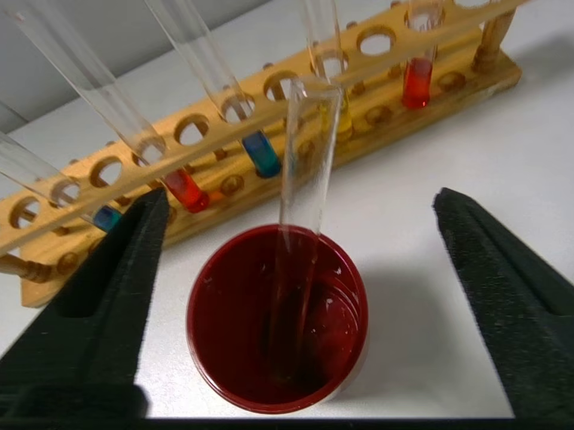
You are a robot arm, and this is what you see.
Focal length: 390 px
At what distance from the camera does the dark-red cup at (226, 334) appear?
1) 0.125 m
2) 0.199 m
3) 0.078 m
2) 0.199 m
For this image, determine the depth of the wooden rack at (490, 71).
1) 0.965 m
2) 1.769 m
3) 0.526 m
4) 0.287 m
4) 0.287 m
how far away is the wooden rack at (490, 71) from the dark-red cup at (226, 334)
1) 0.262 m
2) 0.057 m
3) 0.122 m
1) 0.262 m
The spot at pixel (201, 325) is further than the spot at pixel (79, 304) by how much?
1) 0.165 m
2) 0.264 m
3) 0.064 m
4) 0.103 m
4) 0.103 m
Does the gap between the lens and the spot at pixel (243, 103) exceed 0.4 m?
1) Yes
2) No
2) No
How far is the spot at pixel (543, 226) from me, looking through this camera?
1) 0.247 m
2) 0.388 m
1) 0.247 m
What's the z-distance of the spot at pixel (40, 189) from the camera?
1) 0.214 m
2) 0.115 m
1) 0.214 m
